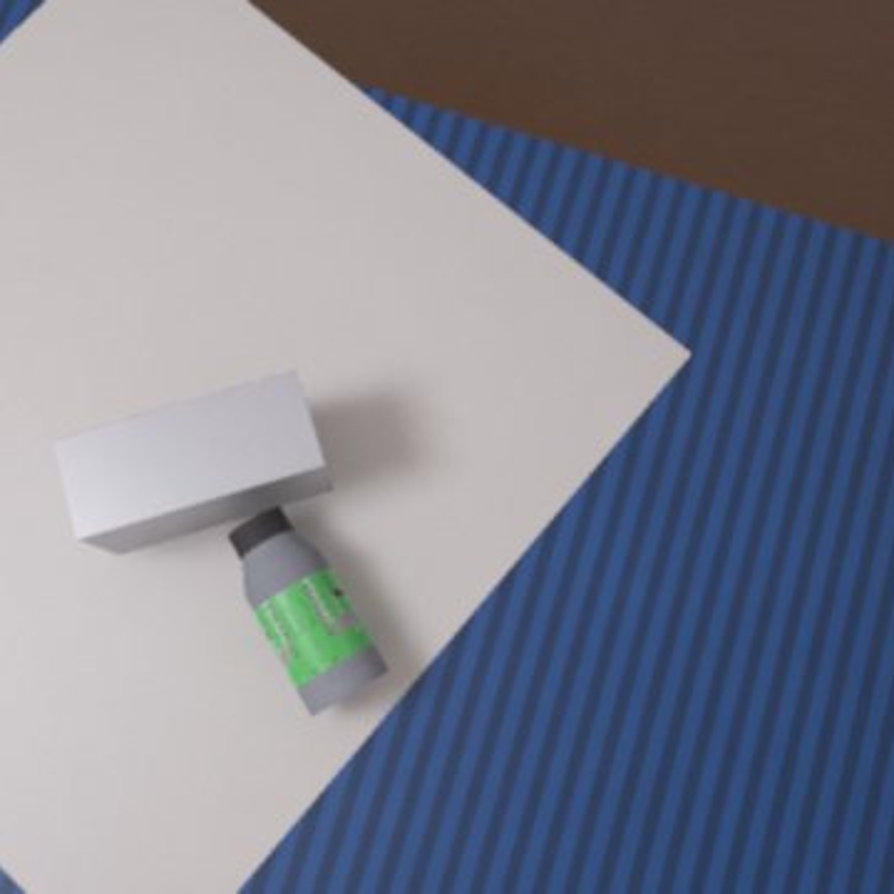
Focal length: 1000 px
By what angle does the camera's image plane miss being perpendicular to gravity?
around 12 degrees

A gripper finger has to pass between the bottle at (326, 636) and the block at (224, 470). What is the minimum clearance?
around 4 mm

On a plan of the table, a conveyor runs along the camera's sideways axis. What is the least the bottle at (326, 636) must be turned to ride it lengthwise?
around 59 degrees

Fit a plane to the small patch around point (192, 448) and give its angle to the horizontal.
around 0 degrees

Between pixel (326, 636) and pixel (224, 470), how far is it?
around 90 mm

